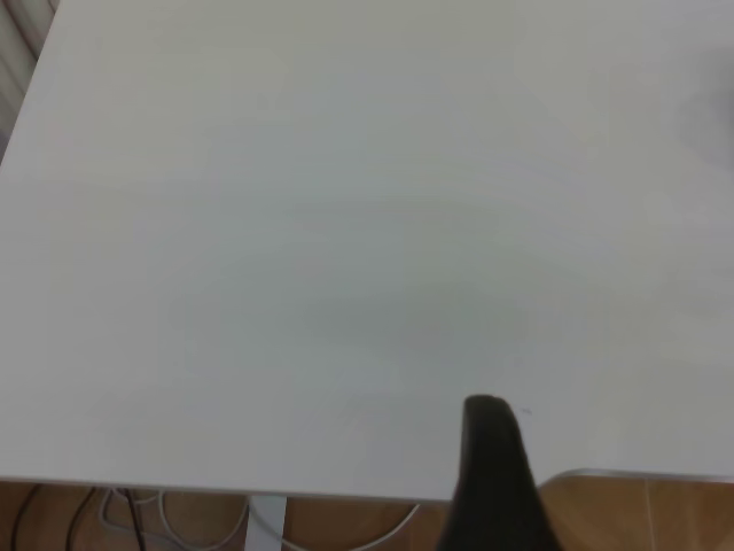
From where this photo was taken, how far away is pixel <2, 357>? About 19.6 inches.
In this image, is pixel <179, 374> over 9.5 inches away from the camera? Yes.
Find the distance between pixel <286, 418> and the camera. About 18.8 inches.
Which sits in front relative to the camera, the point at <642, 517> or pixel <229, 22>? Pixel <229, 22>.
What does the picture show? A mostly empty white tabletop seen from above, with a blurry dark gripper part at the bottom edge and cables on a brown floor below.
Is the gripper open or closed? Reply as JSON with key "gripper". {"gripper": "unclear"}
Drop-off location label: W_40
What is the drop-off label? W_40
